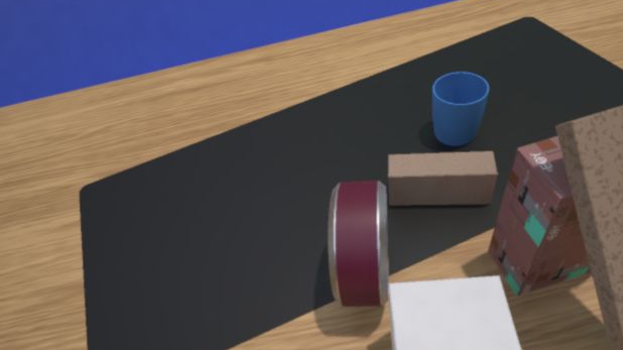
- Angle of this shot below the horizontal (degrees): 45 degrees
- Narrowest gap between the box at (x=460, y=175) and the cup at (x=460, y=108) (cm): 4.1 cm
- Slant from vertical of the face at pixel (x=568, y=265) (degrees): 0 degrees
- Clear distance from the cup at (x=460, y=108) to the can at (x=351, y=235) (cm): 10.9 cm
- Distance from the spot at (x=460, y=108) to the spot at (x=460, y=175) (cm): 6.7 cm
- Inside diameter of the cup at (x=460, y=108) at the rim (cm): 4.4 cm
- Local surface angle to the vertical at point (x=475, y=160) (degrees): 90 degrees
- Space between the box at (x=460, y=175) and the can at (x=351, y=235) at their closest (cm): 2.6 cm
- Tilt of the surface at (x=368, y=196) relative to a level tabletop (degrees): 10 degrees
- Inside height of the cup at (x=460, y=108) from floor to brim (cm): 4.6 cm
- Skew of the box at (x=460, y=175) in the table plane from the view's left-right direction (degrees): 7 degrees
